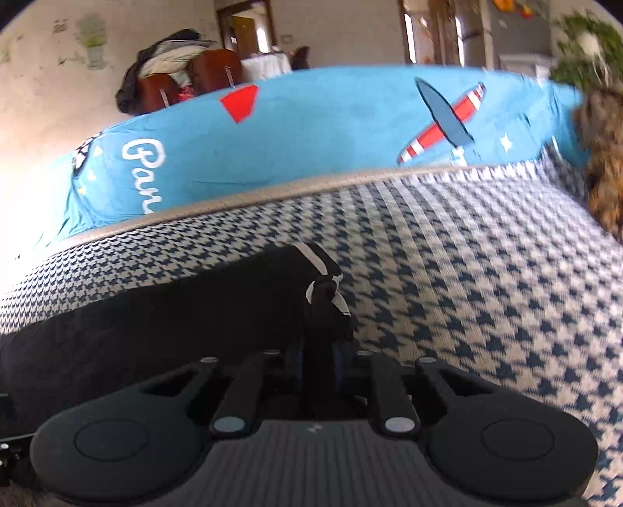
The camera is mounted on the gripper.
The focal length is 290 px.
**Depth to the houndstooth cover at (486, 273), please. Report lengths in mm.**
207 millimeters

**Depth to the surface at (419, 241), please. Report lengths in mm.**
254 millimeters

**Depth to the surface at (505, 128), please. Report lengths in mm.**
349 millimeters

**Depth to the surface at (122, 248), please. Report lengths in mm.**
341 millimeters

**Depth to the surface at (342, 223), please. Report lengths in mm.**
297 millimeters

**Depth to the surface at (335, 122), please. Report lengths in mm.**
364 millimeters

